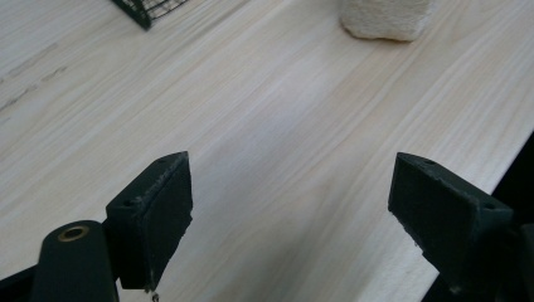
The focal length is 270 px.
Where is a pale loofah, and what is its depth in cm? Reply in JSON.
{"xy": [375, 19], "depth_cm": 17.7}
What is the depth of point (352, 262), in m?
0.139
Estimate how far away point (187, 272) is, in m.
0.142
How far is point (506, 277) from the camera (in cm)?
6.3
